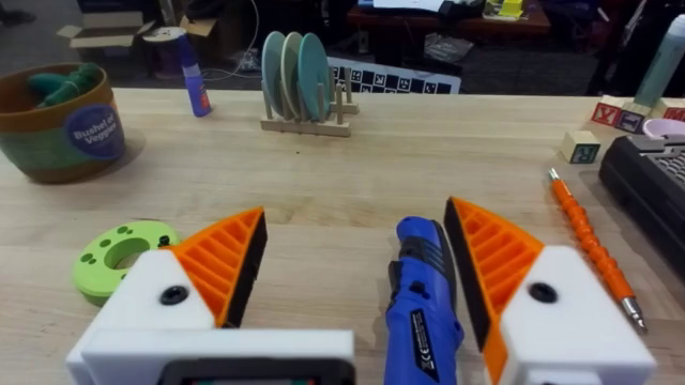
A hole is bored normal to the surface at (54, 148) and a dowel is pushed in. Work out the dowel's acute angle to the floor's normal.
Approximately 84 deg
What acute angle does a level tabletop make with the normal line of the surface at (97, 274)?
Approximately 89 deg
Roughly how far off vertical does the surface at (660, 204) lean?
Approximately 1 deg
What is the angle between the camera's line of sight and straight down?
Approximately 50 deg
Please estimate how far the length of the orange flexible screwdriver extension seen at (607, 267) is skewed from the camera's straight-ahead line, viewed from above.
Approximately 1 deg
